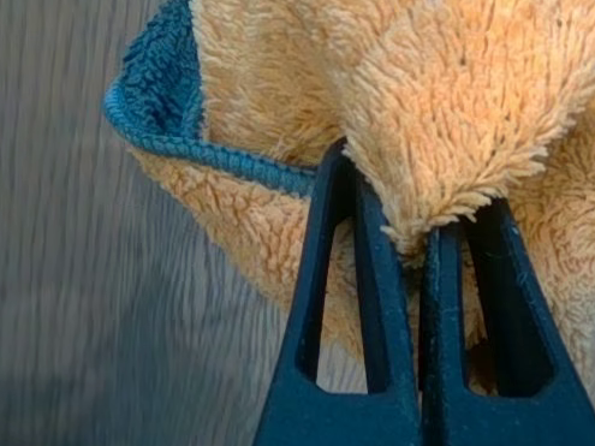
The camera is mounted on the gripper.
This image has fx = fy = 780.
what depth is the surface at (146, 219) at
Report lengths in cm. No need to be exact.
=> It's about 42 cm away.
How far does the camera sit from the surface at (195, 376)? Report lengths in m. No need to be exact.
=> I'd estimate 0.47 m.
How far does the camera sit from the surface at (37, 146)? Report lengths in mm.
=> It's 408 mm away.
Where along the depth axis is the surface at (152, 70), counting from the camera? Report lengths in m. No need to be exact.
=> The surface at (152, 70) sits about 0.15 m away.
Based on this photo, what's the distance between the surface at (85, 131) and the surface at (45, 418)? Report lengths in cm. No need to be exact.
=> approx 19 cm
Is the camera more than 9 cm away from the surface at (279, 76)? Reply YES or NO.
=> YES.
